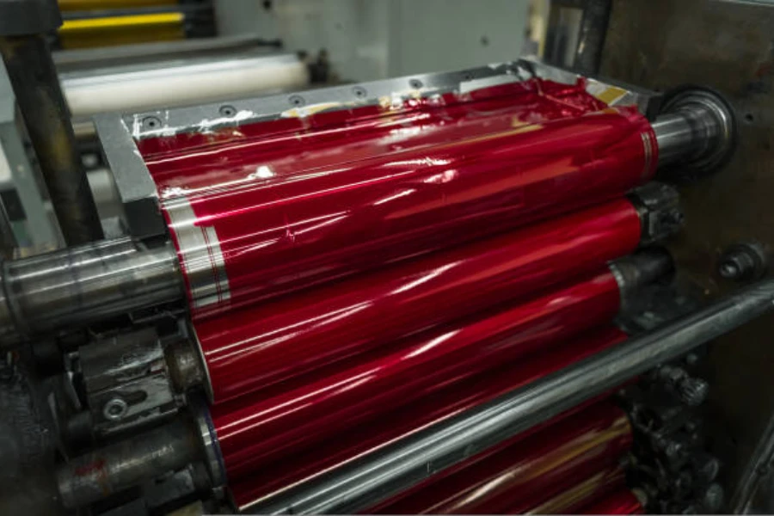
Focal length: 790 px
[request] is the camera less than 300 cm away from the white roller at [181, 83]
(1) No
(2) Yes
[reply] 2
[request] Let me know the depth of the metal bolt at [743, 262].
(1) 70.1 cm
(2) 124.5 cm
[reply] 1
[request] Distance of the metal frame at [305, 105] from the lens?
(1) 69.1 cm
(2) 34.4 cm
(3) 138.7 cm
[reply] 1
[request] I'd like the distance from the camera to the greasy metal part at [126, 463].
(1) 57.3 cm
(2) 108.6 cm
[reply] 1
